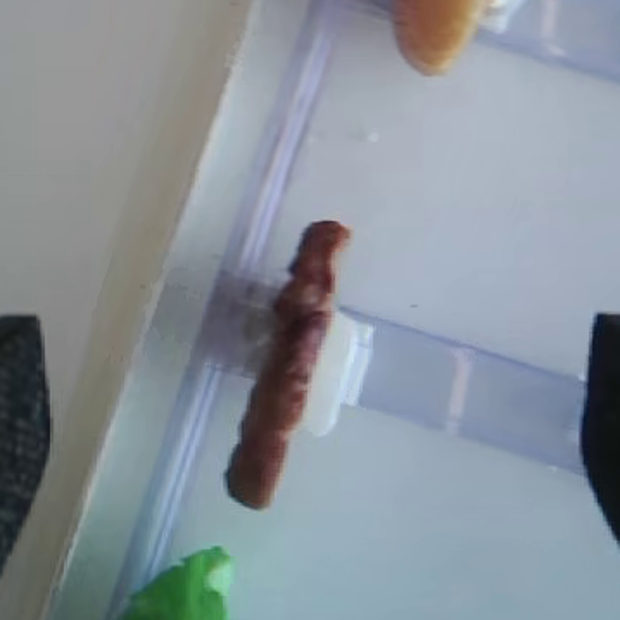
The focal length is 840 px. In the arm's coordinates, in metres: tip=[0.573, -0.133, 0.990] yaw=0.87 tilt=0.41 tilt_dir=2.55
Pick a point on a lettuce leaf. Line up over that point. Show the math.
Lettuce leaf: at (180, 605)
Spot straight below the gripper: (331, 298)
Offset right in the image ≈ -0.049 m
Offset up in the image ≈ -0.106 m
Image right, in the arm's axes = (cos(yaw), sin(yaw)) = (cos(0.87), sin(0.87)) = (0.645, 0.764)
Image up, in the arm's axes = (-sin(yaw), cos(yaw)) = (-0.764, 0.645)
Move = offset right * image right + offset up * image up = -0.049 * (0.645, 0.764) + (-0.106) * (-0.764, 0.645) = (0.049, -0.106) m
Target = tip + move = (0.573, -0.133) + (0.049, -0.106) = (0.622, -0.239) m
Length of the move = sqrt(0.049^2 + (-0.106)^2) = 0.117 m
Lined up already (within 0.02 m)? 0.117 >= 0.02, so no
